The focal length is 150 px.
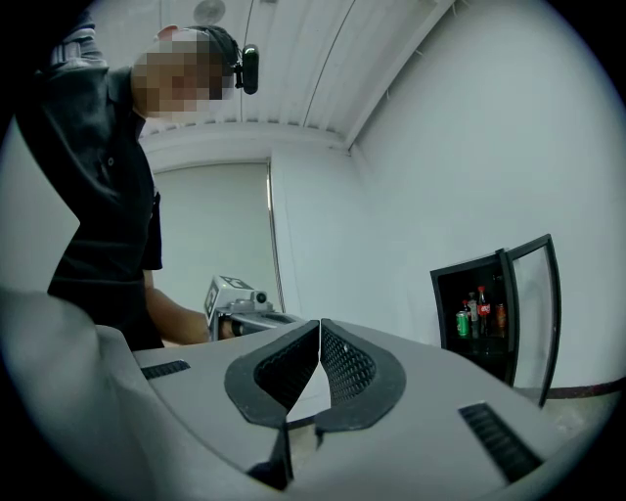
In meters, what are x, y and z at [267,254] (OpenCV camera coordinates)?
(-0.399, 0.046, 1.198)

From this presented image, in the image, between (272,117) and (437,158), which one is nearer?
(437,158)

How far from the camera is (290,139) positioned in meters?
1.403

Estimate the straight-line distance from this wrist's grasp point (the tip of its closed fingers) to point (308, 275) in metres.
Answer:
0.988

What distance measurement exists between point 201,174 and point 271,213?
0.917 m

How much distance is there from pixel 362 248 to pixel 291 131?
1.465m

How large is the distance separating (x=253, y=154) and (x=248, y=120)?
0.397 m

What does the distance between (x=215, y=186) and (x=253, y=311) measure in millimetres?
1546

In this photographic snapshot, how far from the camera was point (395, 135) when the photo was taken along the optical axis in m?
1.103

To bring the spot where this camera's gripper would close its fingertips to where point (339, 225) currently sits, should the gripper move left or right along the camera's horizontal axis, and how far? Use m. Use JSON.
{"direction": "right", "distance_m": 0.224}

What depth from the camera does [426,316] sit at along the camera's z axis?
971mm

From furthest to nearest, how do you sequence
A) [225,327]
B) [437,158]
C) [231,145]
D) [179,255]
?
1. [231,145]
2. [179,255]
3. [437,158]
4. [225,327]

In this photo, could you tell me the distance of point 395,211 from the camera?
123.6 cm

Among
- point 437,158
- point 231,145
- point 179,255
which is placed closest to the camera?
point 437,158

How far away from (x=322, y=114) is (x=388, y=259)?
171.3cm

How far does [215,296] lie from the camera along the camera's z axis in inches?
7.89

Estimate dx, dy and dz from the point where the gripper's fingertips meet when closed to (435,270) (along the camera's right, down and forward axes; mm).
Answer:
(604, 52, 509)

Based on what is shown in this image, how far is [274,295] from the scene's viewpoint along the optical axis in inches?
43.94

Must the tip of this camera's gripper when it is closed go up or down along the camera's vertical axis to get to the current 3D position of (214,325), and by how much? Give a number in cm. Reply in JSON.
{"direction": "down", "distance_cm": 6.3}

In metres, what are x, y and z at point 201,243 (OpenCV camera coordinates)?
(-0.969, -0.053, 1.074)

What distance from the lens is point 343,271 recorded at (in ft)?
3.863

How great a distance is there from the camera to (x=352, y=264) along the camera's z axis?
122.1 cm

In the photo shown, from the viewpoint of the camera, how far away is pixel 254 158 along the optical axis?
142.4 cm

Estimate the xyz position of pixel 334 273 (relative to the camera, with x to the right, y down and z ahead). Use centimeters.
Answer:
(14.5, 18.9, 114.7)

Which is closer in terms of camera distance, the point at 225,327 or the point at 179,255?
the point at 225,327

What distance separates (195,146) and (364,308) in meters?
2.271
